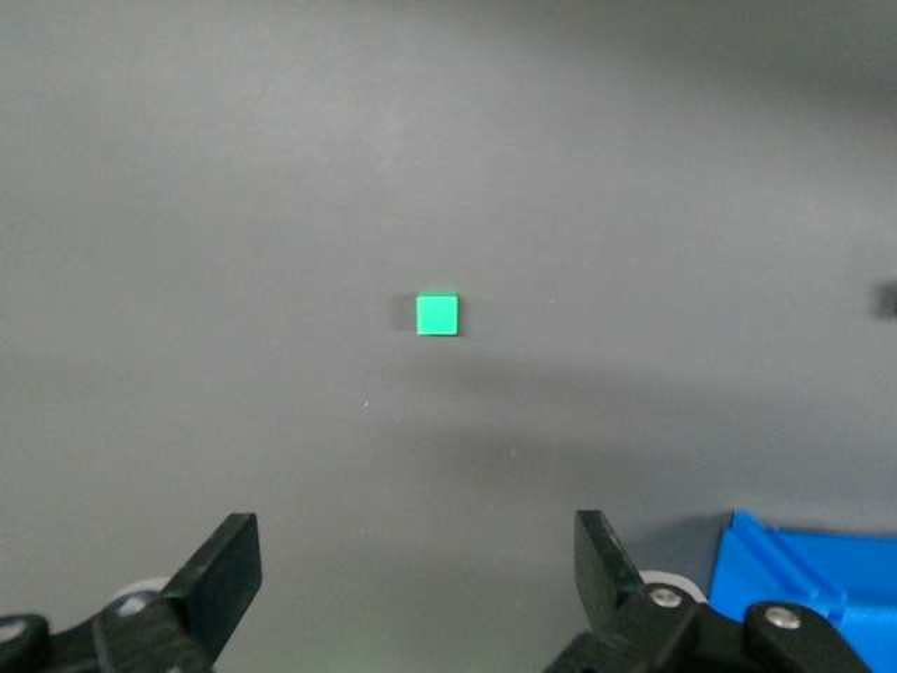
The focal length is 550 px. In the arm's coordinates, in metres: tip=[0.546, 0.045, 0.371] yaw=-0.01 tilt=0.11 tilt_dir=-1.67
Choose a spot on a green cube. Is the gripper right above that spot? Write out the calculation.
Green cube: pixel (437, 309)
Spot straight below the gripper: (445, 333)
Error right in the picture ≈ -0.006 m
Error up in the picture ≈ 0.024 m
Picture right, in the arm's axes = (cos(yaw), sin(yaw)) = (cos(-0.01), sin(-0.01)) = (1.000, -0.010)
Picture up, in the arm's axes = (-sin(yaw), cos(yaw)) = (0.010, 1.000)
Move = error right × picture right + error up × picture up = -0.006 × (1.000, -0.010) + 0.024 × (0.010, 1.000) = (-0.006, 0.024) m
New position = tip + move = (0.546, 0.045) + (-0.006, 0.024) = (0.540, 0.069) m
Distance to move = √((-0.006)² + 0.024²) = 0.025 m
Lined up (within 0.02 m)? 0.025 ≥ 0.02, so no
